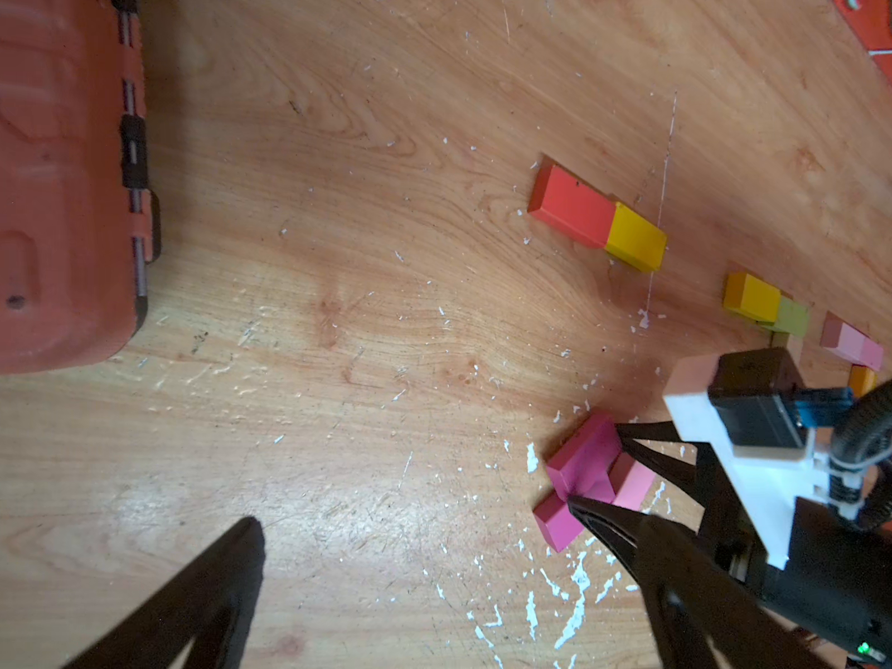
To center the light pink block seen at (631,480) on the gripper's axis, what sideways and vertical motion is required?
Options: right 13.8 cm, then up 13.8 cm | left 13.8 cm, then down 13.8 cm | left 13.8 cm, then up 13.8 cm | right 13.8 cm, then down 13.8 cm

right 13.8 cm, then down 13.8 cm

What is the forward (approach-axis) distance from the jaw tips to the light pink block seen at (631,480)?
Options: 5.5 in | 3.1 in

5.5 in

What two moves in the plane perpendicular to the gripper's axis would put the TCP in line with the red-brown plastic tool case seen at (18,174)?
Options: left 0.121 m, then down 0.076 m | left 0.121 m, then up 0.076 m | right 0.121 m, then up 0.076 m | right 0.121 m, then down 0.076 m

left 0.121 m, then up 0.076 m

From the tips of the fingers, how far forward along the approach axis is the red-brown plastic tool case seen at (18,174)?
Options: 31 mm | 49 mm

49 mm

